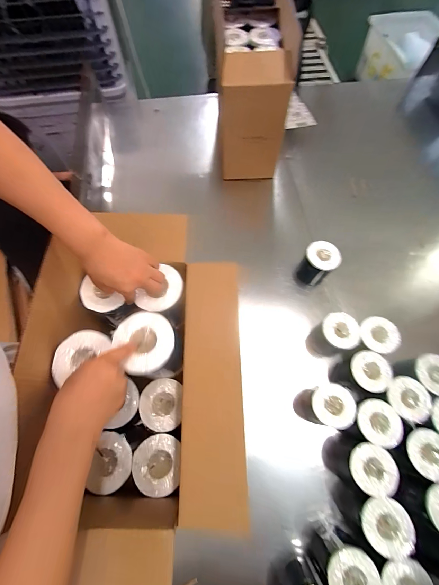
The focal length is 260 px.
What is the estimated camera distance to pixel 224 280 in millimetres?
462

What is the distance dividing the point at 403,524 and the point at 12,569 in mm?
634

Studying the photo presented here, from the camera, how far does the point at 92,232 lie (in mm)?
365

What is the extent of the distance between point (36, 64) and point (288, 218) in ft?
4.233

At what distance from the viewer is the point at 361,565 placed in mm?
487

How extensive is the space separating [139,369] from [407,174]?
1.357m

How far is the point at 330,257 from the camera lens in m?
0.736

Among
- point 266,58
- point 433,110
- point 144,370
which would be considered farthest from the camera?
point 433,110

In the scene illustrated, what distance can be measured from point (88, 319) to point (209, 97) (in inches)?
46.03

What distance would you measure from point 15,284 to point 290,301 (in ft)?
4.125

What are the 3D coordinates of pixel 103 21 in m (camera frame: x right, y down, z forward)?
(-0.469, -1.094, 1.057)

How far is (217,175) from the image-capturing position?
1001 mm

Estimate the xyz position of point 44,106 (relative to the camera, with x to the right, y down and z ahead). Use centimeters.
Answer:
(-85.4, -90.7, 127.7)

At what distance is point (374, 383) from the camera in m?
0.605

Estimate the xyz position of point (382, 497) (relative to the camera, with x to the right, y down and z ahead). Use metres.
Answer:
(0.322, 0.405, 0.517)

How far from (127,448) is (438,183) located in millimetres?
1442

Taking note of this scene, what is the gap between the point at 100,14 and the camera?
1038 mm

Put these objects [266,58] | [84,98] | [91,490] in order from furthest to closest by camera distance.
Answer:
[84,98] → [266,58] → [91,490]

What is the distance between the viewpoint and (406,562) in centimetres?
47.9

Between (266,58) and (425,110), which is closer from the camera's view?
(266,58)

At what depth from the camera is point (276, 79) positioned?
69.3 centimetres

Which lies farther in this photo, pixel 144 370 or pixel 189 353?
pixel 189 353

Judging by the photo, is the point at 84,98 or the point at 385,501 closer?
the point at 385,501
